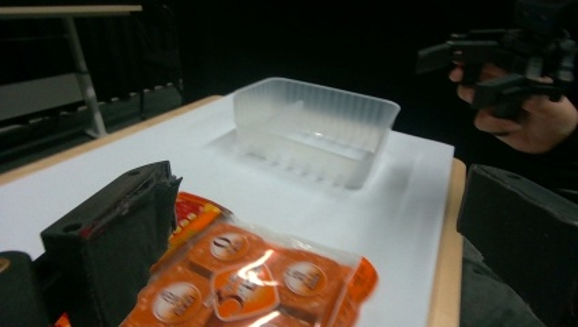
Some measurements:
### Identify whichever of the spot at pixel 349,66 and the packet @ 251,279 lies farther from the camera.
The spot at pixel 349,66 is deeper.

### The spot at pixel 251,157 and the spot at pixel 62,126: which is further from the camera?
It's the spot at pixel 62,126.

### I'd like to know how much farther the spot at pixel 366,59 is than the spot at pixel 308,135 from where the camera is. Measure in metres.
About 0.578 m further away.

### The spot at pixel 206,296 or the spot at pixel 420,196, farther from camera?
The spot at pixel 420,196 is the farther one.

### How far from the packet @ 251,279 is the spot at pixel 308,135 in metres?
That's roughly 0.344 m.

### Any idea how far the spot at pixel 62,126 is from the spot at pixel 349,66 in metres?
Just about 1.830 m.

